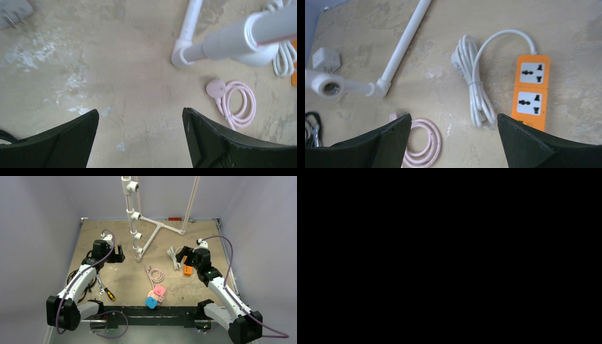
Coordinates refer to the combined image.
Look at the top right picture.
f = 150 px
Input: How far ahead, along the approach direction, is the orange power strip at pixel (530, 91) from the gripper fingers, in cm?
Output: ~7.6 cm
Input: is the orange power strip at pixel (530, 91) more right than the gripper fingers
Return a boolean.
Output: true
